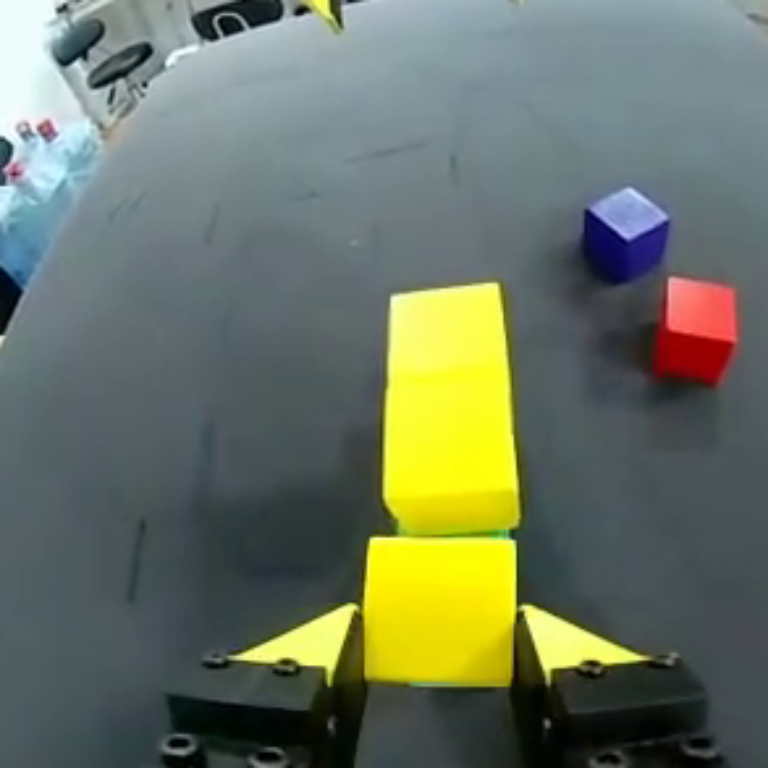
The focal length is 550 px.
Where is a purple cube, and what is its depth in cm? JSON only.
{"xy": [625, 242], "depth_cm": 23.4}
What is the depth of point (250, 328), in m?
0.28
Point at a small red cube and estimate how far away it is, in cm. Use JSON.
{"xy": [701, 313], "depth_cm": 20.7}
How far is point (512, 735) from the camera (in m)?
0.17
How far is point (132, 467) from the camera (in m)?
0.25
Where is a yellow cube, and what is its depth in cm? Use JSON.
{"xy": [439, 591], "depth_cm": 10.8}
